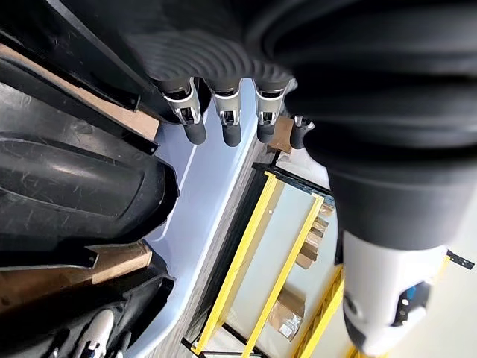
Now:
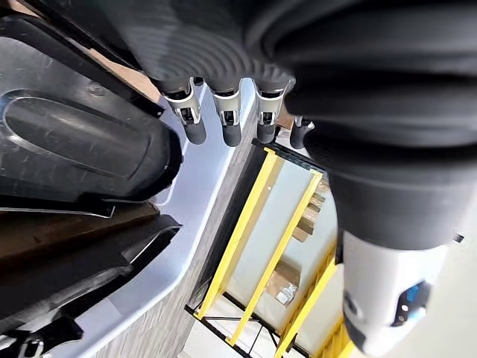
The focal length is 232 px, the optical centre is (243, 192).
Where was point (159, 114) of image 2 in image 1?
[152, 151]
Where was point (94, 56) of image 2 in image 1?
[80, 95]
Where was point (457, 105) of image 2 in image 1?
on the gripper
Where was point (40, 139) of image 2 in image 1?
[16, 184]
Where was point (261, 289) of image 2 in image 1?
[264, 320]
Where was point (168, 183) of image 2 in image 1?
[162, 219]
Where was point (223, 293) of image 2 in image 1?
[223, 324]
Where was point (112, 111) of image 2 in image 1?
[100, 149]
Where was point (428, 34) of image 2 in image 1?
on the gripper
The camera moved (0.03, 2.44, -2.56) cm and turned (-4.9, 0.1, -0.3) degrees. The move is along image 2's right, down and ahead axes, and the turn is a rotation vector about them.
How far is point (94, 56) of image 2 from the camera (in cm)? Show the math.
Match in image 1: (80, 95)
Lens distortion: small
With the camera's turn undone = (80, 95) rotated by (4.9, -0.1, 0.3) degrees = (73, 70)
Shift in x = 73 - 94 = -21 px
Pixels from centre = 73 - 243 = -170 px
Depth = (focal length * move right - pixels from centre * move ahead) / shift = (232 * 0.03 - (-170) * (-2.56)) / (-21) = (6.96 - 435.2) / (-21) = -428.24 / (-21) = 20.4 cm
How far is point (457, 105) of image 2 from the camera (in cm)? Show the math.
Match in image 1: it moves with the camera, so can't triangulate
Depth ~ 4.4 cm
